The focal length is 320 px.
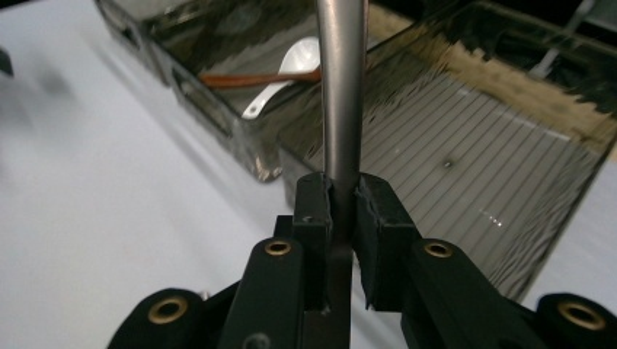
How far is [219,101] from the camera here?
0.22 metres

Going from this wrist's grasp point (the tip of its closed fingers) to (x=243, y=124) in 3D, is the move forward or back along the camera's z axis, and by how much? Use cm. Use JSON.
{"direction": "forward", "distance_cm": 10.4}

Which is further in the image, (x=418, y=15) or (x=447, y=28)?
(x=418, y=15)

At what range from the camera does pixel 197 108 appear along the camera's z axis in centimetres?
27.9

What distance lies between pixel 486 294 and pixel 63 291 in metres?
0.27

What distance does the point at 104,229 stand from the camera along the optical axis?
0.24 meters

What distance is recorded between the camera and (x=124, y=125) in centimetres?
31.1

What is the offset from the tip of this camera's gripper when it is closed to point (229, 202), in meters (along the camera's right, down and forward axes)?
(-0.073, 0.016, 0.145)

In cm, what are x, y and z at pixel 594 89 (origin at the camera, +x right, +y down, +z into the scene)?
(24.9, -7.4, 27.3)

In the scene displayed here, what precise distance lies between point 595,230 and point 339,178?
0.860ft

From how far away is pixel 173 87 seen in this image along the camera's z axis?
30.0 cm

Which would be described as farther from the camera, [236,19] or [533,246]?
[236,19]

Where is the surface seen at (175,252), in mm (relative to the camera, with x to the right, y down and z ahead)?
(-98, 57, 233)

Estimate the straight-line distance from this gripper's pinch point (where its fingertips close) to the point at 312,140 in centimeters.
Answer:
15.6

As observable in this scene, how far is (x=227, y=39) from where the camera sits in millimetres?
351

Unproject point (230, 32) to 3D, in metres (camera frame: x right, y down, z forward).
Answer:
(-0.086, -0.158, 0.349)

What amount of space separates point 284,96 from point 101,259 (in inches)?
8.45

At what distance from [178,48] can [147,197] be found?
15.9cm

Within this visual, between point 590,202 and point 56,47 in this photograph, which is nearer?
point 590,202

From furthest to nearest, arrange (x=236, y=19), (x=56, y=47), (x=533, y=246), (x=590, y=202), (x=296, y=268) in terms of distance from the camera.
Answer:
(x=56, y=47)
(x=236, y=19)
(x=590, y=202)
(x=533, y=246)
(x=296, y=268)

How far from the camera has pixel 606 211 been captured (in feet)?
0.81

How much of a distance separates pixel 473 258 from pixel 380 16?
0.985 ft

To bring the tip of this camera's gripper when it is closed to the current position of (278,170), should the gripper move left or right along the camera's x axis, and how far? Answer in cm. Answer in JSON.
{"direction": "left", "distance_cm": 3.4}

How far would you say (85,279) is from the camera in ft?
0.73

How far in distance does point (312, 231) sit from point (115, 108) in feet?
1.10

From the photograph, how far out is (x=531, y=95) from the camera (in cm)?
30.8

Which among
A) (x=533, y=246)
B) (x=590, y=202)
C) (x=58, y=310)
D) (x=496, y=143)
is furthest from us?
(x=496, y=143)
